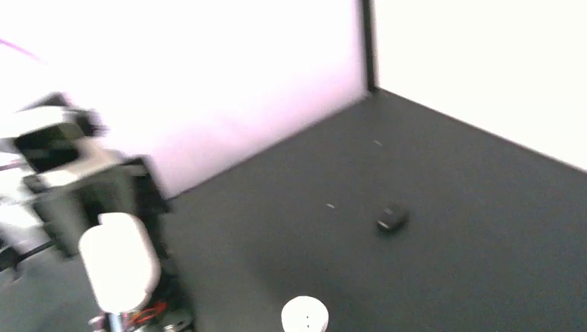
Question: depth check: the spot at pixel (506, 12) beyond the spot at pixel (194, 172)? Answer yes or no.
Answer: No.

Question: What's the as-the-crow-flies distance from the spot at pixel (470, 153) to the spot at pixel (506, 12)? [cm]
Answer: Straight line: 27.8 cm.

Question: How far does the camera sit from the spot at pixel (470, 153)? [cm]
Answer: Close to 70.0 cm.

